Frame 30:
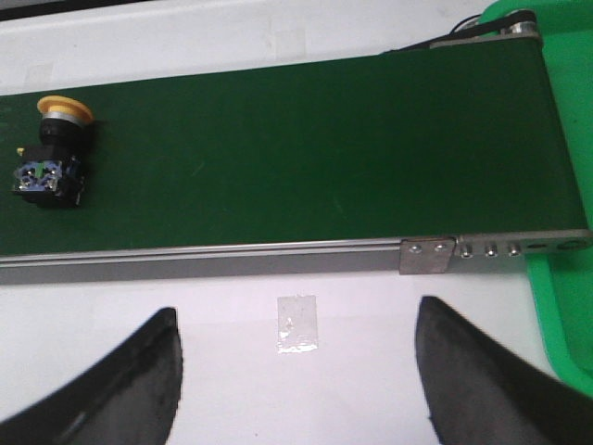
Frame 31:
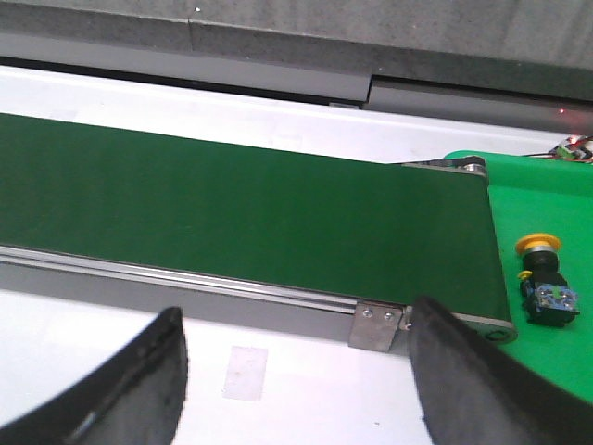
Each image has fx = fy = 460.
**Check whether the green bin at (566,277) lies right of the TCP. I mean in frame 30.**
Yes

